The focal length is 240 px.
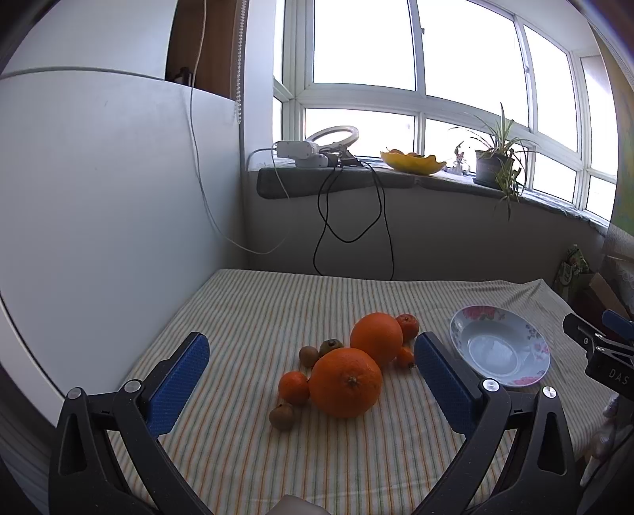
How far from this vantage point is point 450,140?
1.129 m

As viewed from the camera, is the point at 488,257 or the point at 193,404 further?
the point at 488,257

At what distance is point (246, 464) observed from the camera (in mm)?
163

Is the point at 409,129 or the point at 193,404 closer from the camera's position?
the point at 193,404

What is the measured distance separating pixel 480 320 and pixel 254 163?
66.2cm

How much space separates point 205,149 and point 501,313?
2.079 ft

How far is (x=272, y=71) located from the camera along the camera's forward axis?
69.1 centimetres

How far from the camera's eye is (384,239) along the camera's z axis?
25.47 inches

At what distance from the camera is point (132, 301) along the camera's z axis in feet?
0.887

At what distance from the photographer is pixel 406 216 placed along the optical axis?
614 mm

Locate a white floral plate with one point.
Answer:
(533, 359)

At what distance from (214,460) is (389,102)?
151.0cm

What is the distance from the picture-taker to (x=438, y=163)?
56.1 centimetres

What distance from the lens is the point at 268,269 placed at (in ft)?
2.369

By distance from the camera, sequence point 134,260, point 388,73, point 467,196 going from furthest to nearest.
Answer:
point 388,73
point 467,196
point 134,260

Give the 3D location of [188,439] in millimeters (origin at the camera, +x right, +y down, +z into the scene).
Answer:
(-126, 179, 176)

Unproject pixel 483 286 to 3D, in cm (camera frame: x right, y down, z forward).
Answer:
(36.7, 4.8, 42.8)

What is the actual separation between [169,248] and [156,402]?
36.0cm
